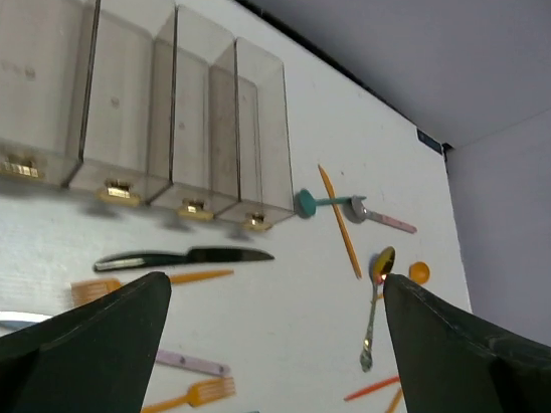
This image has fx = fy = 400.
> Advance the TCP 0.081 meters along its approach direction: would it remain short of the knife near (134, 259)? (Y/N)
Y
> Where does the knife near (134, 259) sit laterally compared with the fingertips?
left 150 millimeters
